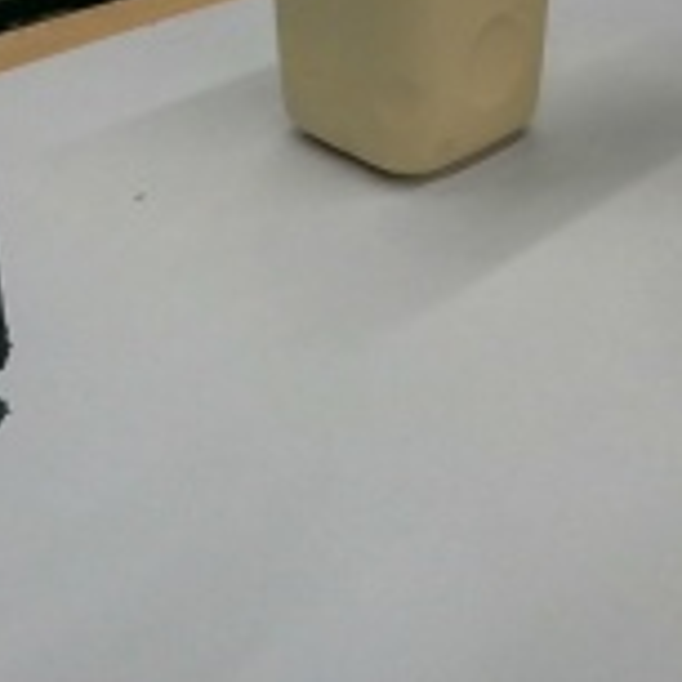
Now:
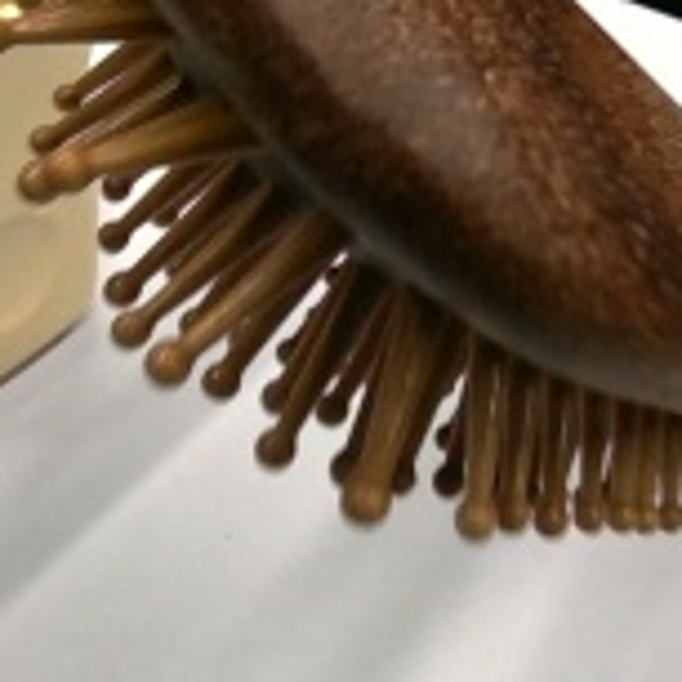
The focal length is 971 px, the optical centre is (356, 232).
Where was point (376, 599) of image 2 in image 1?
out of view
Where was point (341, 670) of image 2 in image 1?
out of view
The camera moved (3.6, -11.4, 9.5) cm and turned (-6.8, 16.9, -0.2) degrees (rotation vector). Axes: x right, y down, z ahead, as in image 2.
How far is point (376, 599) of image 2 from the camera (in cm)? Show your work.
In image 1: out of view, so can't triangulate
Depth ≈ 23.4 cm
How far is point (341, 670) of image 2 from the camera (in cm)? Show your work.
In image 1: out of view, so can't triangulate
Depth ≈ 21.9 cm
